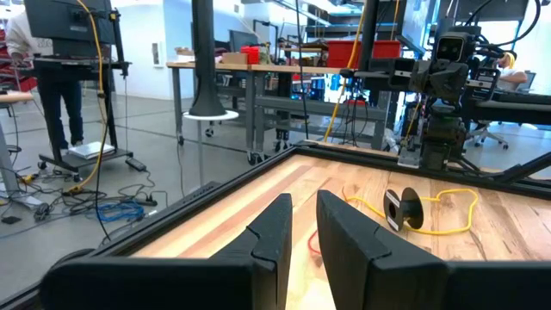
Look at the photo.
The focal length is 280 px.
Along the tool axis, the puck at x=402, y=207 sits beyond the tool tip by 28.9 centimeters.
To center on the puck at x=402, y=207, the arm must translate right.
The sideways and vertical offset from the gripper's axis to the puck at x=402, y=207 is 18.5 centimeters to the right and 16.8 centimeters down.
